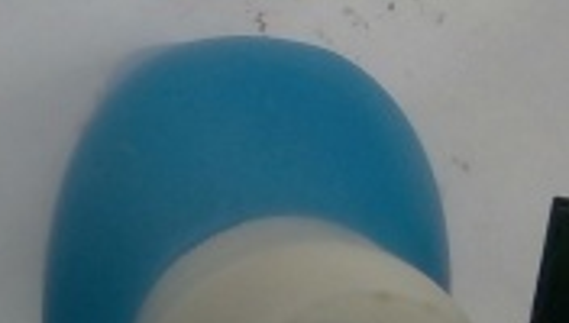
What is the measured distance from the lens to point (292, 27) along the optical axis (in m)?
0.247

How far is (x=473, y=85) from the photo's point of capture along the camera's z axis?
0.869 ft

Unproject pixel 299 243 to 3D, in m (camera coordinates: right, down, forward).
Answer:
(0.001, 0.007, 0.062)

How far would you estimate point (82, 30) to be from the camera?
0.755ft

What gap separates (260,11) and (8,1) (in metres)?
0.085

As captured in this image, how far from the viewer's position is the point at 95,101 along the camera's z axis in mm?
234

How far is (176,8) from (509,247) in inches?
5.91

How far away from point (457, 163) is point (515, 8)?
0.188ft

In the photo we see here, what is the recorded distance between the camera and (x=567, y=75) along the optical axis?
0.894 ft

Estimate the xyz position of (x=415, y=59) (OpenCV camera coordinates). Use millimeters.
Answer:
(44, -36, 259)

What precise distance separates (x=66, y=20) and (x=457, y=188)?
0.151 m

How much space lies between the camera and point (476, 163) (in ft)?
0.884

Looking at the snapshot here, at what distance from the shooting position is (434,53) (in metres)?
0.260

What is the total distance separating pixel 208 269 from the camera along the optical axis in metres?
0.063

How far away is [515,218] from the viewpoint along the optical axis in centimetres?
27.6

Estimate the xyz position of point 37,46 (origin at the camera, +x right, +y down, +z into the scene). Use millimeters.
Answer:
(-83, -39, 227)
